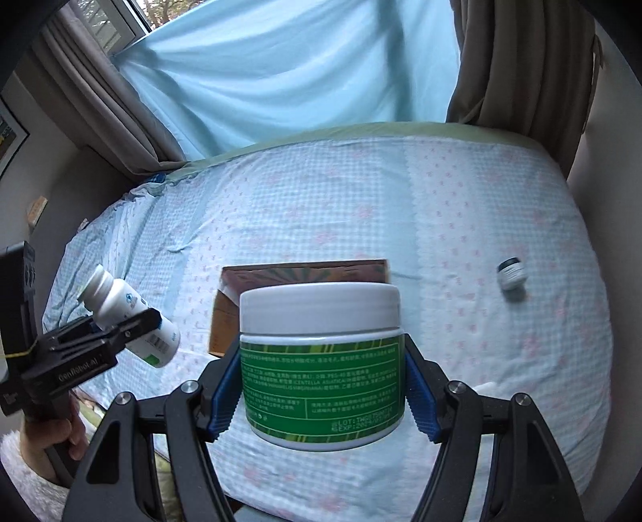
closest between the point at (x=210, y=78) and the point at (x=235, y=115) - the point at (x=210, y=78)
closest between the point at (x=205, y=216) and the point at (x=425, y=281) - the point at (x=425, y=281)
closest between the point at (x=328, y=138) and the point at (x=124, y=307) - the point at (x=124, y=307)
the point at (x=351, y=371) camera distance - 7.2cm
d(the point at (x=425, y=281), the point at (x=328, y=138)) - 44.7cm
